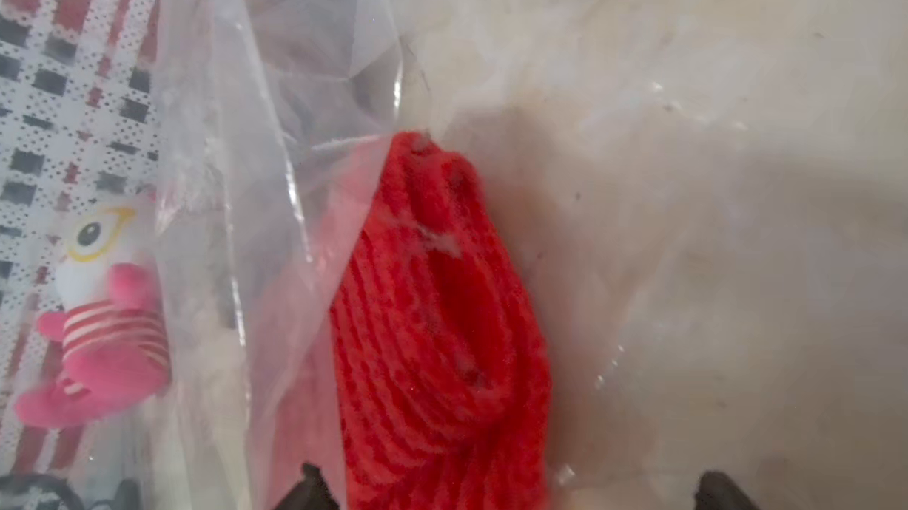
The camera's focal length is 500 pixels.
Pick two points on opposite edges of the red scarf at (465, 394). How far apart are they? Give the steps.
Physical span ~ 6.1 cm
Endpoints: (338, 395), (550, 394)
Apparent span = sqrt((550 - 338)**2 + (395 - 394)**2) = 212 px
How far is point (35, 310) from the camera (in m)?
0.536
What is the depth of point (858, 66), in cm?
10.4
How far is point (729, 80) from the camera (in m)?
0.124
